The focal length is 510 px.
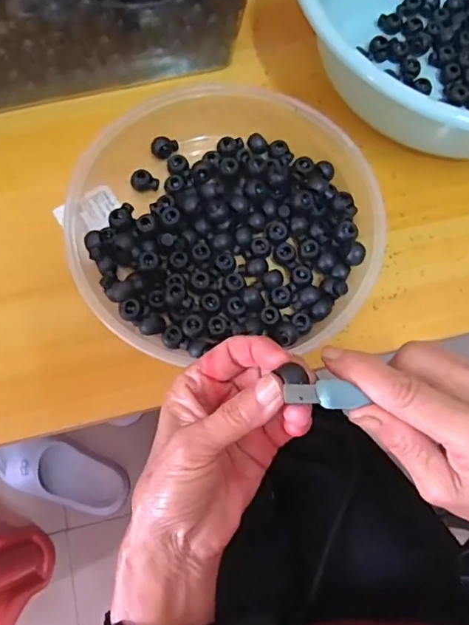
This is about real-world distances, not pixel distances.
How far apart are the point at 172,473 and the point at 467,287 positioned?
0.941ft

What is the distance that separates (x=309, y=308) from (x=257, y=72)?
232mm

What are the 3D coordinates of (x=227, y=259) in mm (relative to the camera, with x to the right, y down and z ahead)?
(-5, -40, 390)

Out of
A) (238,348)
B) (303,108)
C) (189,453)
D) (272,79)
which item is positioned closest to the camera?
(189,453)

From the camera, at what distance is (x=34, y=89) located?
1.369 ft

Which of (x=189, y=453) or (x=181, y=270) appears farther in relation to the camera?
(x=181, y=270)

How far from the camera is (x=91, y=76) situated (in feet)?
1.388

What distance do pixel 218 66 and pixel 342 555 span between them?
0.452m

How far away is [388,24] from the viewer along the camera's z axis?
18.62 inches

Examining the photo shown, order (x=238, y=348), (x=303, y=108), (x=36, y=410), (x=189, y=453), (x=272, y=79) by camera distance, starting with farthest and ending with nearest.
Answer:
(x=272, y=79), (x=303, y=108), (x=36, y=410), (x=238, y=348), (x=189, y=453)

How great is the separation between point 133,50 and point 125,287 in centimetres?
19.7

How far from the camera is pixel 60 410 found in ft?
1.239

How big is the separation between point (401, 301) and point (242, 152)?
17.4 cm

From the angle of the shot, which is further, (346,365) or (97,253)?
(97,253)

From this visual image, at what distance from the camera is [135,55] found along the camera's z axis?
41.4 centimetres

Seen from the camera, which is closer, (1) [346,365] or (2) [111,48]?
(1) [346,365]

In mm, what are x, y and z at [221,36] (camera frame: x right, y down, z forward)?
(-11, -230, 430)

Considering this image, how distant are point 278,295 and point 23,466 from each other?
560 millimetres

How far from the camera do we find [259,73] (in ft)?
1.519

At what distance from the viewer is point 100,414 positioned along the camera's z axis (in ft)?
1.288

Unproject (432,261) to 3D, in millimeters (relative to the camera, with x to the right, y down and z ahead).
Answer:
(158, -40, 412)

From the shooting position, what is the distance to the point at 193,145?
42.7 cm

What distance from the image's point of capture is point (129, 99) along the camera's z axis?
0.450m
